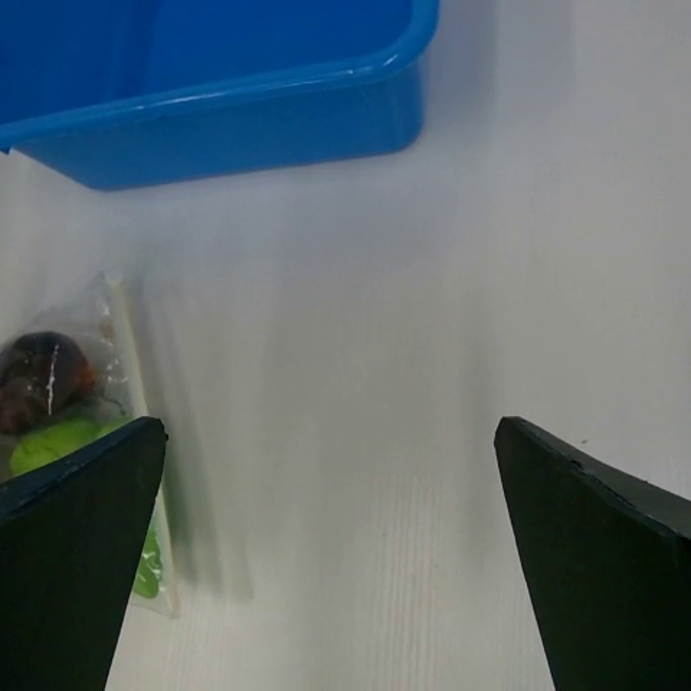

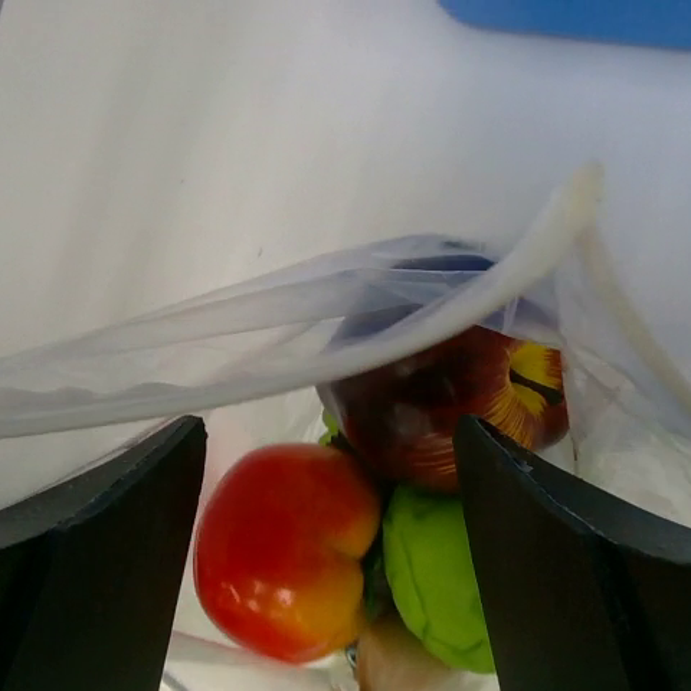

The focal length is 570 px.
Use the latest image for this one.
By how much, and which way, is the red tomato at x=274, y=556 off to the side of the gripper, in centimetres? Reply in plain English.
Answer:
1.7 centimeters to the left, more or less.
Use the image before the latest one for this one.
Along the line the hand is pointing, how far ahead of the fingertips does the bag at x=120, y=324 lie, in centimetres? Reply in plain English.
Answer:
It's 25.4 centimeters.
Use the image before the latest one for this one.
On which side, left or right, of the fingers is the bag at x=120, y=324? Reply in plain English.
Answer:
Pretty sure it's left.
